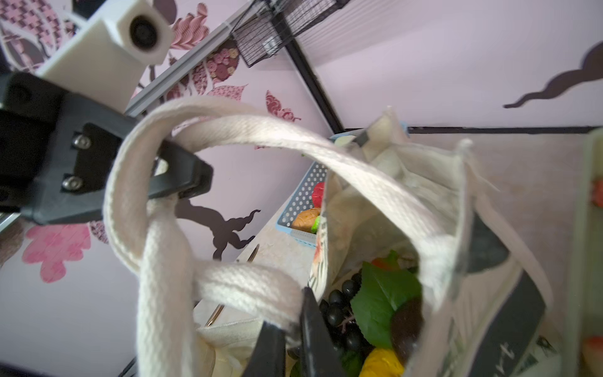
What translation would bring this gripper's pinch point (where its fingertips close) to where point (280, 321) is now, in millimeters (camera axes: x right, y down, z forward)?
(-3, -5, -22)

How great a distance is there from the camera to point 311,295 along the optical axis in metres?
0.085

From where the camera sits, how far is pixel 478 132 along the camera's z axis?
43.3 cm

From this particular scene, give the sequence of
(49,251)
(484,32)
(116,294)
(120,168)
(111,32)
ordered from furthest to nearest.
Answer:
(116,294) → (49,251) → (484,32) → (111,32) → (120,168)

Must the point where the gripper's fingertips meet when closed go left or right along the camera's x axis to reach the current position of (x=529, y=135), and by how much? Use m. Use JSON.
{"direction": "right", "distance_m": 0.400}

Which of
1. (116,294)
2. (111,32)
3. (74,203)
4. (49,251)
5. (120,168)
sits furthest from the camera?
(116,294)

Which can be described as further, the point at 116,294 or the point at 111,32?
the point at 116,294

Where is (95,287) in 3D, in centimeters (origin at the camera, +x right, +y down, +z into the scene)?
(-49.7, 25.6, 53.0)

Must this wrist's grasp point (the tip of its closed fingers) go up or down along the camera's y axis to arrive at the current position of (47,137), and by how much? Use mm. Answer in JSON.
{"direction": "up", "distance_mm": 71}

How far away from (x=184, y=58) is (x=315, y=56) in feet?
1.201

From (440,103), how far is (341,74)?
27.2 centimetres

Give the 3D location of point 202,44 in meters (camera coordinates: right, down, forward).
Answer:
(-0.225, -0.315, 0.525)

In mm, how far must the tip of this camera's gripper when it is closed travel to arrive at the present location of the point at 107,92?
172

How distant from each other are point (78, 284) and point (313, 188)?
61.5 centimetres

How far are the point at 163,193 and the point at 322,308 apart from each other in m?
0.208

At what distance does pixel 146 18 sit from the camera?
139 mm

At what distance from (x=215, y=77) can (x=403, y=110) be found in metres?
0.513

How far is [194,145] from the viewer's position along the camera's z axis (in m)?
0.118

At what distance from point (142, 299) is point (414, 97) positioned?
1.988 feet

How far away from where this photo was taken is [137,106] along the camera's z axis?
1.587 ft

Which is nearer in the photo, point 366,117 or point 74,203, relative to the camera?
point 74,203

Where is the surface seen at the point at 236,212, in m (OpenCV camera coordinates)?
(-0.182, 0.098, 0.674)

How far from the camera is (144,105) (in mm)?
491

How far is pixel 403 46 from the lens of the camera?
0.453 metres

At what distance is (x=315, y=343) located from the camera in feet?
0.209

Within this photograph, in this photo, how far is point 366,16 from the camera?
1.521 ft

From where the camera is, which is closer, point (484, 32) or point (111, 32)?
point (111, 32)
